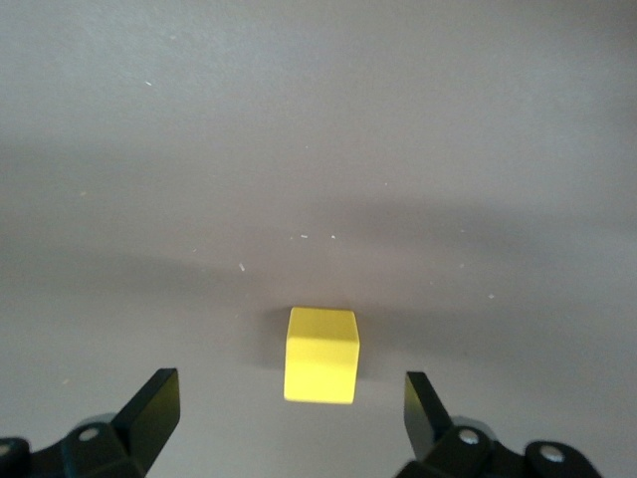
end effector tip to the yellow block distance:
95 mm
